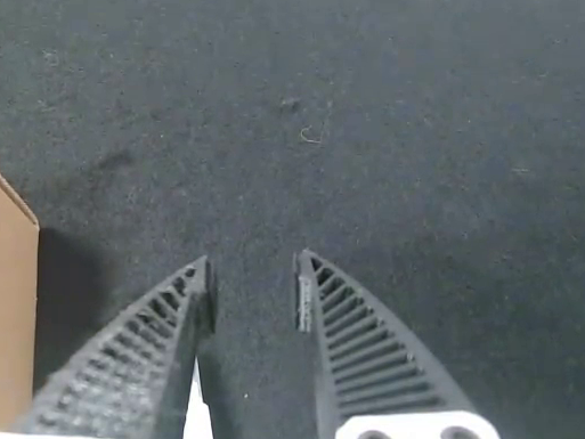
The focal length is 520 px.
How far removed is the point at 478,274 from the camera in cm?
21.1

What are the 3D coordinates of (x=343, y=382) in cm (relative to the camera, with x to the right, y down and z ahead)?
(0.9, 3.0, 9.7)

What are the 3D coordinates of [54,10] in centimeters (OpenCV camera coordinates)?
(-13.8, -12.1, 28.9)

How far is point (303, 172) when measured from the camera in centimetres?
23.4

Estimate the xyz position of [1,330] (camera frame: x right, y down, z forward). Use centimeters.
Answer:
(-9.4, 3.6, 16.3)

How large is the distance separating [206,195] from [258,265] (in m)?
0.041

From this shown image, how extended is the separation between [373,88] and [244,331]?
0.448ft

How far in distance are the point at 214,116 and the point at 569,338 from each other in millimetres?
177

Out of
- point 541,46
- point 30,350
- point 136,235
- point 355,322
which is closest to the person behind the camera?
point 355,322

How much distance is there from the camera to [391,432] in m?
0.083

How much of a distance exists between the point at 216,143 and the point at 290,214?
53mm

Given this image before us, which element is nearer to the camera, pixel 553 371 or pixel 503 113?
pixel 553 371

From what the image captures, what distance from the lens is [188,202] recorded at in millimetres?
227

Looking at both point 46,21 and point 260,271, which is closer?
point 260,271

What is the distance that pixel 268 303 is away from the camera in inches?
8.05

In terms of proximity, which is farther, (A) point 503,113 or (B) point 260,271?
(A) point 503,113

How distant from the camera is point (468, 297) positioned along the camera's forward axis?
0.206 m

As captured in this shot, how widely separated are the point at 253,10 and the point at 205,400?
208 millimetres

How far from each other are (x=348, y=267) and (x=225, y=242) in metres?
0.052

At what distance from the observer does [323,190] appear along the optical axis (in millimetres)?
230

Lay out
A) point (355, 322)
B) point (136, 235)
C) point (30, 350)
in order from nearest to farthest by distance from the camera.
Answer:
1. point (355, 322)
2. point (30, 350)
3. point (136, 235)

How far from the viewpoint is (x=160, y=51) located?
0.893 feet

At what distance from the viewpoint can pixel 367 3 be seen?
28.8 cm
